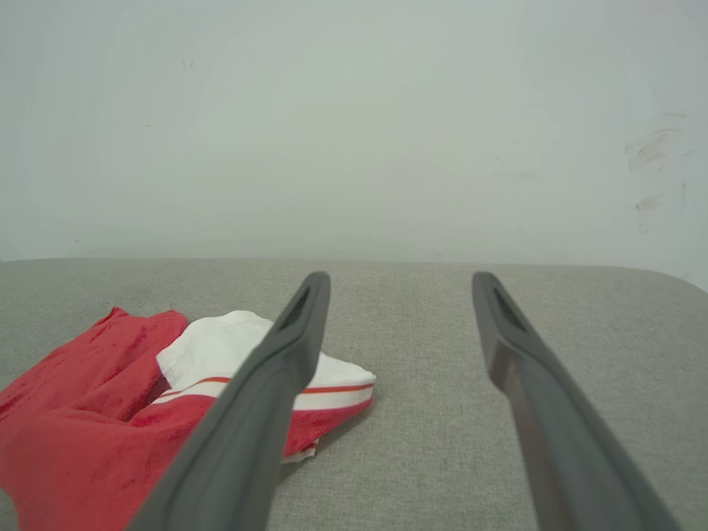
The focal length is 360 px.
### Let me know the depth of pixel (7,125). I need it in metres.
0.719

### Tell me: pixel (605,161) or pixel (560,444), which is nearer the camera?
pixel (560,444)

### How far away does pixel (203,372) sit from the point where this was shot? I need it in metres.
0.254

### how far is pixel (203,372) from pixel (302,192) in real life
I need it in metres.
0.461

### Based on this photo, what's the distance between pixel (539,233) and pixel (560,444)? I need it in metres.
0.637

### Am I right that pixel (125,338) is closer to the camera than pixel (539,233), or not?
Yes

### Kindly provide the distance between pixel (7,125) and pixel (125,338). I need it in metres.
0.675

